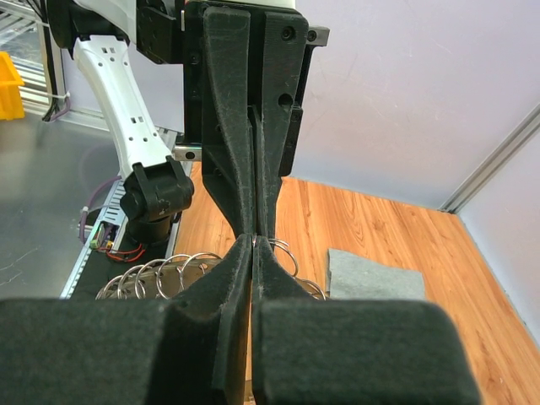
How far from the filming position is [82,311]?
33mm

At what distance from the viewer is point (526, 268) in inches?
27.72

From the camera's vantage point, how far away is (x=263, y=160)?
0.531 feet

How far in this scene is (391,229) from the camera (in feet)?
2.47

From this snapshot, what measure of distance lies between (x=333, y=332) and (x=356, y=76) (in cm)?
72.1

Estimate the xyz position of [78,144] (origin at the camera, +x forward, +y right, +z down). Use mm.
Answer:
(638, -369, -109)

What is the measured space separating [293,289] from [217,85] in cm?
11.1

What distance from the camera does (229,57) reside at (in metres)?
0.16

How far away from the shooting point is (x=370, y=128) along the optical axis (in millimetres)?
759

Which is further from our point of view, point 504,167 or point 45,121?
point 504,167

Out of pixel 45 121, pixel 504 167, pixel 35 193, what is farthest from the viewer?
pixel 504 167

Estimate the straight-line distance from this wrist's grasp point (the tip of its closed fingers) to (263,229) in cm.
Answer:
1.0

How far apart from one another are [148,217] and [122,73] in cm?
19.9

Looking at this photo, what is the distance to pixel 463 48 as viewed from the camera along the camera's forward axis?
25.24 inches

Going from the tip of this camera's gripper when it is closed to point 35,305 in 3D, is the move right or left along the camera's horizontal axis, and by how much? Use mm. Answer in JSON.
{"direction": "left", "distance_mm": 17}

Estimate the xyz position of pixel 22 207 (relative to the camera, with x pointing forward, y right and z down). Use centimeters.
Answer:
(50.3, -38.0, 1.0)

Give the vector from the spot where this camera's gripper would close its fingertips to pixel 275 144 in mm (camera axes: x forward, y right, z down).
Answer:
(15, 10, -47)

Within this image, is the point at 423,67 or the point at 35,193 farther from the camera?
the point at 423,67

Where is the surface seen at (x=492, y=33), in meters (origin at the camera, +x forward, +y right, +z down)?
(0.624, 0.432, -0.321)

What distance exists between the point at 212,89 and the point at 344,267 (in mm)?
497

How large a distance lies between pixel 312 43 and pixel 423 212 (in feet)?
2.56

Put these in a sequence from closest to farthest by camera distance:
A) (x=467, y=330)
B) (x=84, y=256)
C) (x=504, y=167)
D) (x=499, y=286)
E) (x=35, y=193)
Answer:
1. (x=84, y=256)
2. (x=35, y=193)
3. (x=467, y=330)
4. (x=499, y=286)
5. (x=504, y=167)

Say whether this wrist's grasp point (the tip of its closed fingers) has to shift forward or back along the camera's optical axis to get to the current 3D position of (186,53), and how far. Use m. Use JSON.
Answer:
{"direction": "forward", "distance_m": 0.021}

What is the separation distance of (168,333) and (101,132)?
74.7 centimetres

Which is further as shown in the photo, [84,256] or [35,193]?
[35,193]

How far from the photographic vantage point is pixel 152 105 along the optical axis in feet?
2.36

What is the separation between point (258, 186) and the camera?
6.27 inches
